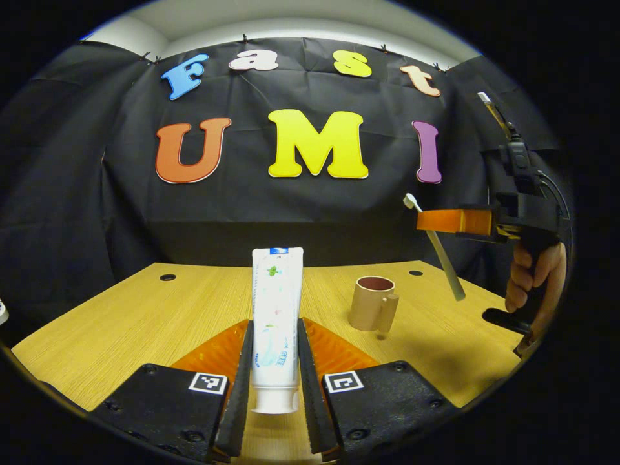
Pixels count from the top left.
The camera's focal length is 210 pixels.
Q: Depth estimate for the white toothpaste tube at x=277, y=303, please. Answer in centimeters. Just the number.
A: 11.8
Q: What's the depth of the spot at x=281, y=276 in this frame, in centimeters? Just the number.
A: 12.8
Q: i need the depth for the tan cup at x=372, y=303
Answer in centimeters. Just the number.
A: 33.8
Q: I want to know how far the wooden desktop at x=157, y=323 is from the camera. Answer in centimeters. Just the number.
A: 28.9
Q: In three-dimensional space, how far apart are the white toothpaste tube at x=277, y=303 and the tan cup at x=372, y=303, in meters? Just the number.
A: 0.274
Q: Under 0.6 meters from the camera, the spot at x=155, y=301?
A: yes
